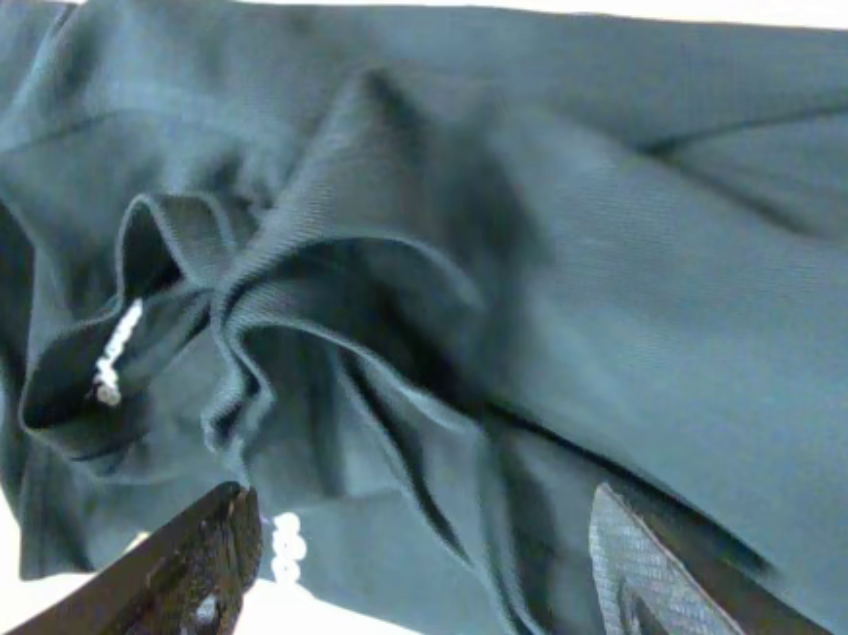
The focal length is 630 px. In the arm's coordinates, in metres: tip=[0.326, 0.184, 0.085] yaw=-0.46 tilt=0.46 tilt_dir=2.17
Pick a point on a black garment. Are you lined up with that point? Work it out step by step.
Black garment: at (537, 256)
Going straight down, the gripper lands at: (542, 362)
Error right in the image ~ -0.003 m
Error up in the image ~ 0.027 m
Image right, in the arm's axes = (cos(yaw), sin(yaw)) = (cos(-0.46), sin(-0.46)) = (0.896, -0.444)
Image up, in the arm's axes = (-sin(yaw), cos(yaw)) = (0.444, 0.896)
Move = error right * image right + error up * image up = -0.003 * (0.896, -0.444) + 0.027 * (0.444, 0.896) = (0.009, 0.026) m
Goal = tip + move = (0.326, 0.184) + (0.009, 0.026) = (0.335, 0.210) m
Distance to move = sqrt(0.009**2 + 0.026**2) = 0.028 m
Lined up (within 0.02 m)? 0.028 >= 0.02, so no
